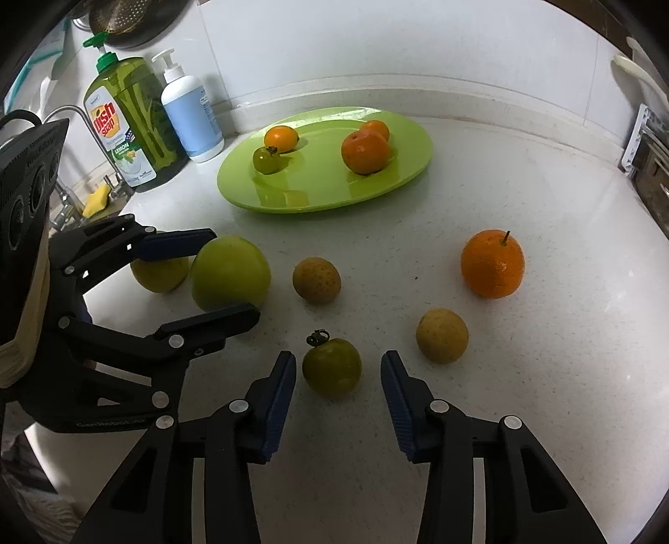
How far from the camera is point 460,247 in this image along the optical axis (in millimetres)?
167

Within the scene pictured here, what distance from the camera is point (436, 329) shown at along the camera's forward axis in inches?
4.59

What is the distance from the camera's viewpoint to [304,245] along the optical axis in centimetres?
18.6

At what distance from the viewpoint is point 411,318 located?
145 millimetres

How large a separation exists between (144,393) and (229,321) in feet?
0.184

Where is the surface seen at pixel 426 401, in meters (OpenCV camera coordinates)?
(0.030, 0.039, 0.078)

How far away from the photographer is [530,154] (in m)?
0.231

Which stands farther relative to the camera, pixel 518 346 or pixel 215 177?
pixel 215 177

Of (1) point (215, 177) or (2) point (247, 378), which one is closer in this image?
(2) point (247, 378)

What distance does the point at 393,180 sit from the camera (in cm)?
18.5

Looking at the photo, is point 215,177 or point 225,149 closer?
point 215,177

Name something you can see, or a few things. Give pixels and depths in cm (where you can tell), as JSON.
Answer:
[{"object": "yellow-green fruit", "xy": [158, 274], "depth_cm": 15.7}, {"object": "small green tomato", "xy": [331, 366], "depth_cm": 11.3}, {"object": "lime-green plate", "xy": [402, 176], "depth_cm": 18.6}, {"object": "blue pump bottle", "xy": [190, 113], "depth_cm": 23.7}, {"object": "big green apple", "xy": [230, 276], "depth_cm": 12.8}, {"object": "dish soap bottle", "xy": [126, 121]}]

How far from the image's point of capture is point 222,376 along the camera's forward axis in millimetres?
140

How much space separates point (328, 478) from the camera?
0.104m

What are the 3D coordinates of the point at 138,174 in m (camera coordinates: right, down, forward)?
(-0.299, -0.170, 0.273)

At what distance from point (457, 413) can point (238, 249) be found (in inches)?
5.04

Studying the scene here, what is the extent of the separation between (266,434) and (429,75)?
40.8 centimetres

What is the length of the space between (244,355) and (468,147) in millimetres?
308
